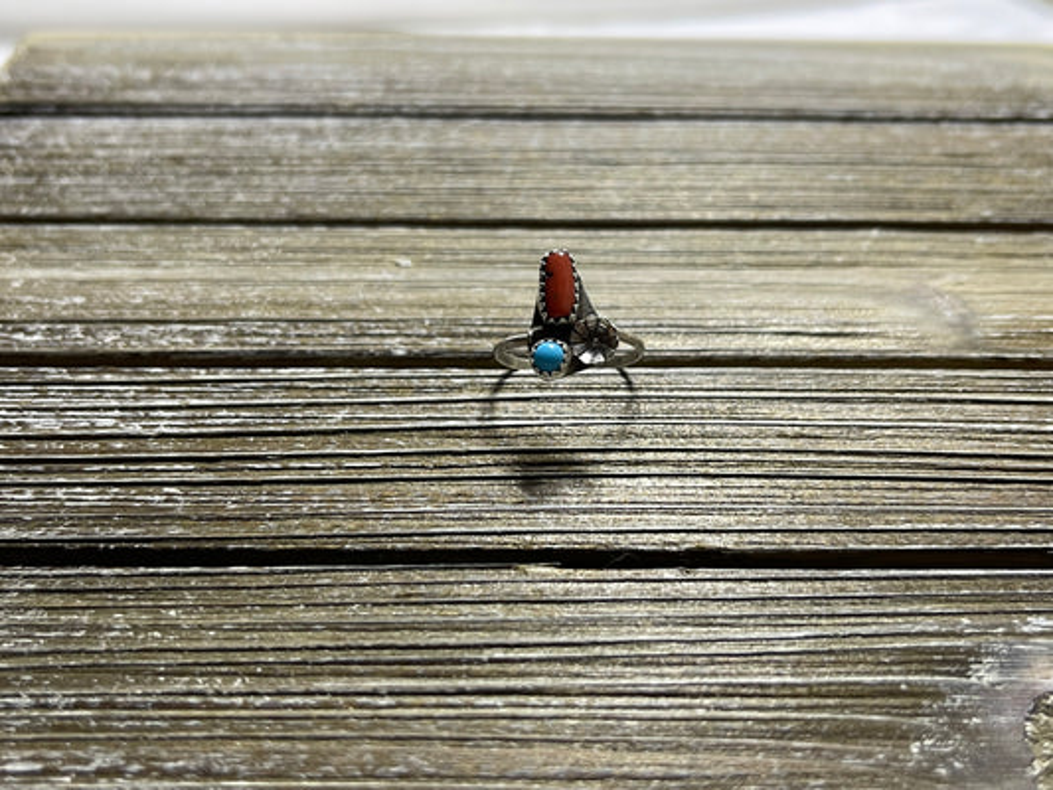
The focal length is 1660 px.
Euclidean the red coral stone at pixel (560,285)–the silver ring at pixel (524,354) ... 1.4 cm
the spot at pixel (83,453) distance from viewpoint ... 22.2 cm
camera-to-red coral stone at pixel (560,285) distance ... 22.4 cm
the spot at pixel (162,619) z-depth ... 20.2 cm
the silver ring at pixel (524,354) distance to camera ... 23.4 cm
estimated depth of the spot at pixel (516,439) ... 22.5 cm
